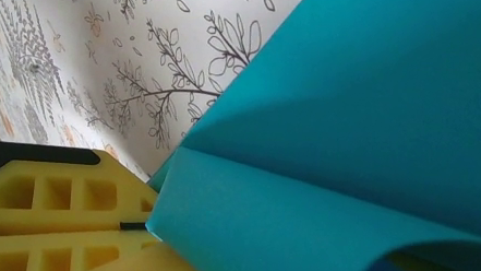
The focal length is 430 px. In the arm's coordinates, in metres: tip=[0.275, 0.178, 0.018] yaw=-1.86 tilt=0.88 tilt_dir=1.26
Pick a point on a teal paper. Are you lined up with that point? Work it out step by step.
Teal paper: pixel (394, 101)
Spot straight below the gripper: (290, 221)
Error right in the picture ~ 0.025 m
Error up in the picture ~ 0.042 m
Picture right, in the arm's axes = (cos(yaw), sin(yaw)) = (cos(-1.86), sin(-1.86)) = (-0.285, -0.958)
Picture up, in the arm's axes = (-sin(yaw), cos(yaw)) = (0.958, -0.285)
Move = error right * picture right + error up * picture up = 0.025 * (-0.285, -0.958) + 0.042 * (0.958, -0.285) = (0.033, -0.036) m
Goal = tip + move = (0.275, 0.178) + (0.033, -0.036) = (0.308, 0.142) m
Length of the move = sqrt(0.033**2 + (-0.036)**2) = 0.049 m
Lined up (within 0.02 m)? 0.049 >= 0.02, so no
